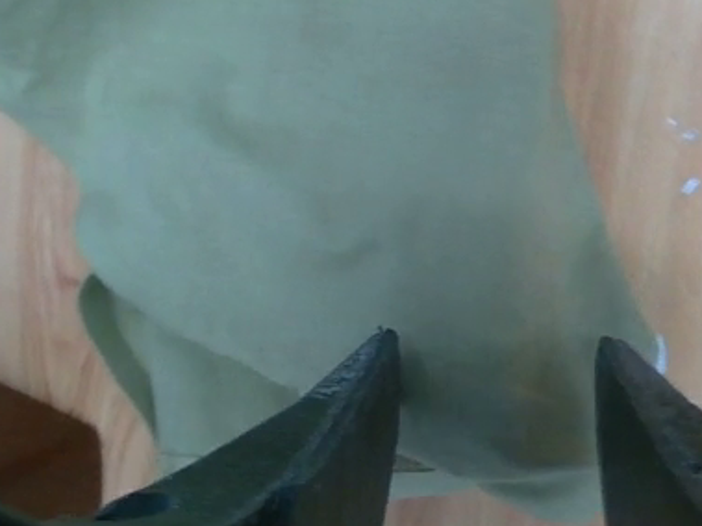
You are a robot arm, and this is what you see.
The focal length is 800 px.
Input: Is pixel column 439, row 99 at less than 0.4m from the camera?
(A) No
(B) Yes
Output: (B)
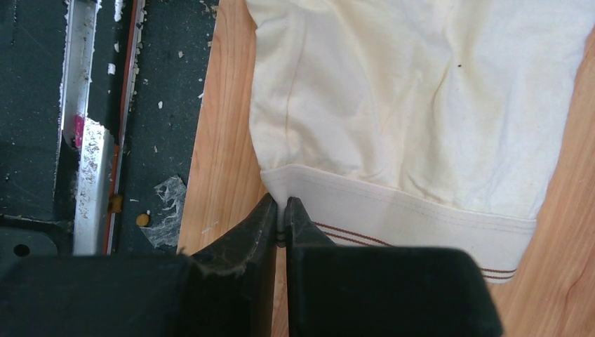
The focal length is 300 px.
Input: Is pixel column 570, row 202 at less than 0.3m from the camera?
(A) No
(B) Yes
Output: (B)
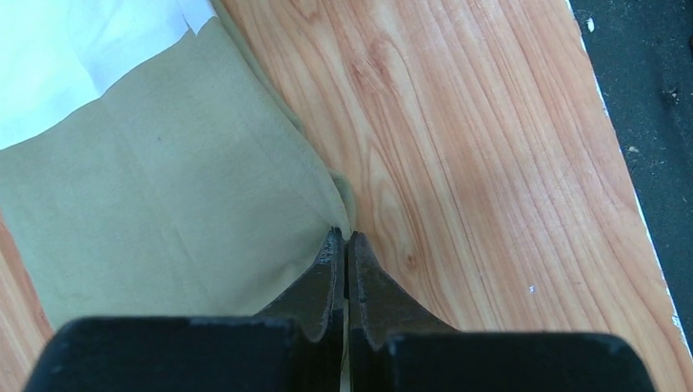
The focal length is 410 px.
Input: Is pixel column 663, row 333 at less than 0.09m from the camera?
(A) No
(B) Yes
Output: (A)
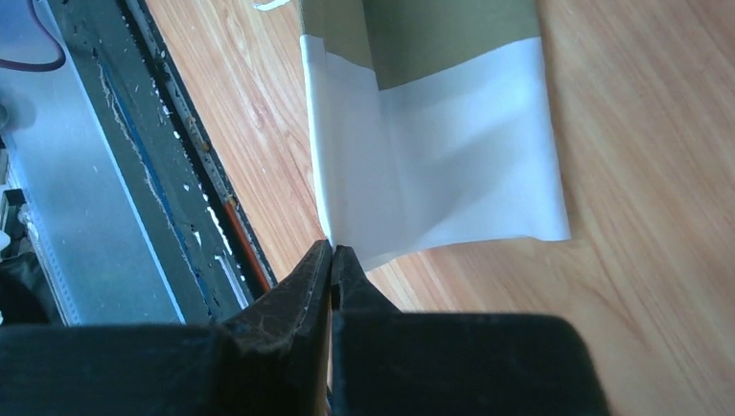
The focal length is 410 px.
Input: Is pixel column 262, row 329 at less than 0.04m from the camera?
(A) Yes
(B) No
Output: (B)
